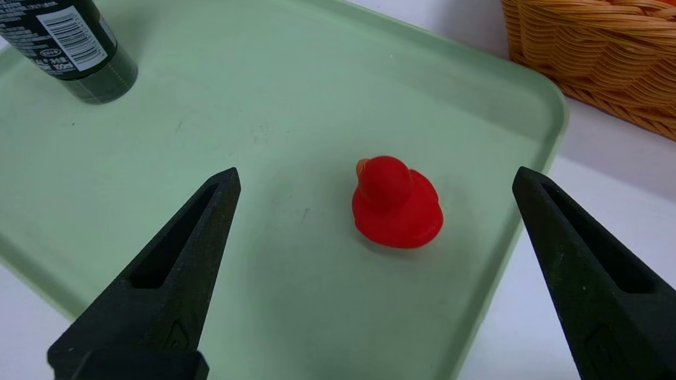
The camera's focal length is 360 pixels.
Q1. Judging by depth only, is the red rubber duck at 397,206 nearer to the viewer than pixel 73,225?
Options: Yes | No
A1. Yes

